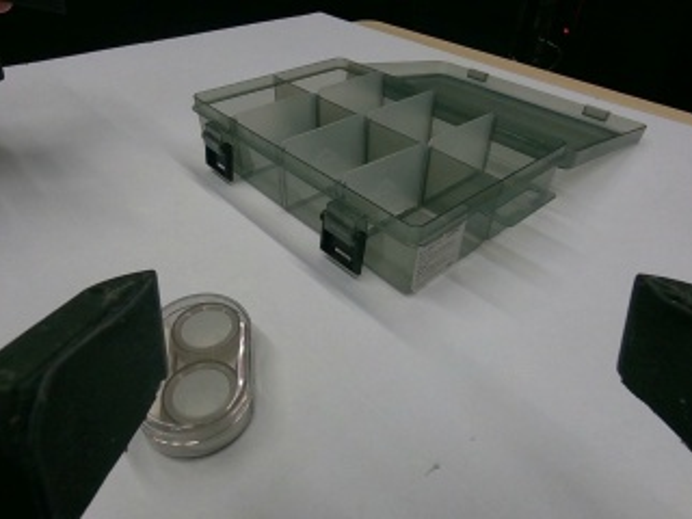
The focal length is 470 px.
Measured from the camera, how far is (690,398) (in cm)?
7.2

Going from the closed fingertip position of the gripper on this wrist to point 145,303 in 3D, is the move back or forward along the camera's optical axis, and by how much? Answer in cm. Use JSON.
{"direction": "back", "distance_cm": 3.5}

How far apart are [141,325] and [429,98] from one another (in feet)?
0.917

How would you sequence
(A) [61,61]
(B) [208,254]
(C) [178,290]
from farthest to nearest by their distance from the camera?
(A) [61,61], (B) [208,254], (C) [178,290]

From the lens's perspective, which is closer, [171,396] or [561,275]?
[171,396]

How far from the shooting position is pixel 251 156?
275 mm

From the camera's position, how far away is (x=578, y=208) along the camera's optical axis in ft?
0.936

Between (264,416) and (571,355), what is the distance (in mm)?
130

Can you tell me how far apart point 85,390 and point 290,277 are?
0.564 feet

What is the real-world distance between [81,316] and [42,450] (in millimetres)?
19

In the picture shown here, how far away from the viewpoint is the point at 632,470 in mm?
161

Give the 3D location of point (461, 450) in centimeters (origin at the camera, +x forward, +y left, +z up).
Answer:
(16.5, -4.1, -6.8)

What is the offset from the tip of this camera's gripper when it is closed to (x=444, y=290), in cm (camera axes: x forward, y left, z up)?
(11.5, -3.8, -0.9)

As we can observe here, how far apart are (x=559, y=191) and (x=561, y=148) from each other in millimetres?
52

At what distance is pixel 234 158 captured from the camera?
292 millimetres

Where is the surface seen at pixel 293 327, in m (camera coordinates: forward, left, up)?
(0.208, 0.023, -0.030)

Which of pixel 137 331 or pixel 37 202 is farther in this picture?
pixel 37 202

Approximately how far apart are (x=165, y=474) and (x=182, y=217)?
153 millimetres

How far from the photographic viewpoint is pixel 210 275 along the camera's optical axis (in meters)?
0.233

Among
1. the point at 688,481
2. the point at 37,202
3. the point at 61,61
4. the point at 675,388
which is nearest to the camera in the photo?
the point at 675,388

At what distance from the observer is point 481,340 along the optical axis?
0.671 feet

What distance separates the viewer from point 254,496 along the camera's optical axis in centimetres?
15.2

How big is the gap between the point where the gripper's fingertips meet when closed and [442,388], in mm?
90

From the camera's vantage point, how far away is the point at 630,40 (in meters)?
1.552

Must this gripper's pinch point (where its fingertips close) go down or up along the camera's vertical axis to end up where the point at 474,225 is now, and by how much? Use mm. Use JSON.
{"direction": "up", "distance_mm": 23}

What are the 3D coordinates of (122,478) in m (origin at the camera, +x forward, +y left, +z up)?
(0.156, 0.074, -0.073)

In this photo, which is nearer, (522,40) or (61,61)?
(61,61)
